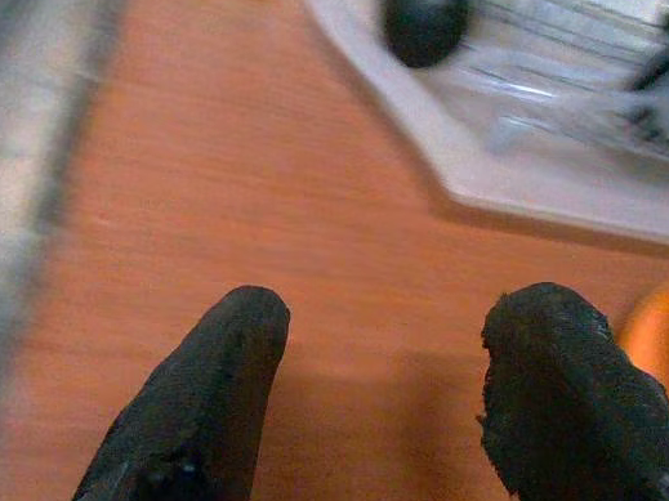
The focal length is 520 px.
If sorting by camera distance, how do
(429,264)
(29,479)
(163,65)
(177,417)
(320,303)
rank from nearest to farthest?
(177,417) → (29,479) → (320,303) → (429,264) → (163,65)

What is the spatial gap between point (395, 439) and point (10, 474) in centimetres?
8.6

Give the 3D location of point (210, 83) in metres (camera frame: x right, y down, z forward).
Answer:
(-0.056, -0.076, 0.238)

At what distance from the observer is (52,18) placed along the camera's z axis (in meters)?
0.23

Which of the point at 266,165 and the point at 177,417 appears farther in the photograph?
the point at 266,165

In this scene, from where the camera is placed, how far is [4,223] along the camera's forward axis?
141mm

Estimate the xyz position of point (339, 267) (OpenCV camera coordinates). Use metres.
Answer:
(0.002, 0.006, 0.178)

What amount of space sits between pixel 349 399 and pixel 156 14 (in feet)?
0.75

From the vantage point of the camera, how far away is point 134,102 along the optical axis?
20.8 cm

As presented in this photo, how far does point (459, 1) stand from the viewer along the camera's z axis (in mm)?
239

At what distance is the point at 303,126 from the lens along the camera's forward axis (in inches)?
9.28

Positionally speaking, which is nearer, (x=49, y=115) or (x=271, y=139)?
(x=49, y=115)

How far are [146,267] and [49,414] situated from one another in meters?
0.05

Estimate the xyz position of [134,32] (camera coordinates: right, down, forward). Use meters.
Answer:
(-0.095, -0.104, 0.249)

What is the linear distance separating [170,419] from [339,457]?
0.07m

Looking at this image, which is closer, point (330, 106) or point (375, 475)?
point (375, 475)

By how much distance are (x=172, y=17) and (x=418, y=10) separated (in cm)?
13.0

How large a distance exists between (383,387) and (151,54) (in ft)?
0.61

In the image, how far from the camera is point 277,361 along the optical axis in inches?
3.88

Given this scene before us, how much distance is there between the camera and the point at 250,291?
10.1cm

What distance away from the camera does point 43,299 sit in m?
0.13

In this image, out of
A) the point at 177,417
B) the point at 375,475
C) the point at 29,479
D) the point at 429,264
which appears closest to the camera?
the point at 177,417

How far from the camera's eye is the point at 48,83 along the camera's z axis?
19.4cm
